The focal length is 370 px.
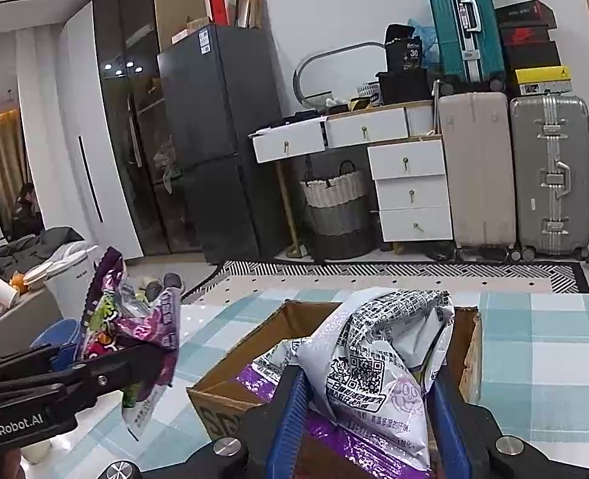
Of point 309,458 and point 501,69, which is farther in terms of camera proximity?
point 501,69

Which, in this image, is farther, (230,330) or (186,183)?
(186,183)

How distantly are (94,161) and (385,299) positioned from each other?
396.7 cm

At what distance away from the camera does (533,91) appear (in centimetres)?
142.5

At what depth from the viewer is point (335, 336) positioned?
12.3 centimetres

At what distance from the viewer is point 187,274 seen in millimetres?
2738

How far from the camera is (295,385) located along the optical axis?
0.107 meters

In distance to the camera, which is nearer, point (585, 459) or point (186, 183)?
point (585, 459)

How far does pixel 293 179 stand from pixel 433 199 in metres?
1.061

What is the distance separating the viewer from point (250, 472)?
0.225 feet

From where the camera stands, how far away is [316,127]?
2.119 m

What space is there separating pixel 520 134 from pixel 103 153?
3.442 m

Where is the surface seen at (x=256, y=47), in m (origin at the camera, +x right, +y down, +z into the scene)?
(-0.318, -1.359, 2.387)

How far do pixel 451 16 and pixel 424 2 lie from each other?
1.566 feet

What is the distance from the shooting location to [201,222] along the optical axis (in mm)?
2716

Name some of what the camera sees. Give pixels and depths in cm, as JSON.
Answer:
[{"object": "silver-and-purple snack bag", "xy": [380, 369], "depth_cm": 11.3}]

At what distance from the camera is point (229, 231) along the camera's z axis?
2590mm

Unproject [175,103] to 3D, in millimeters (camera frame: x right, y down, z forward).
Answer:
(-890, -988, 2491)
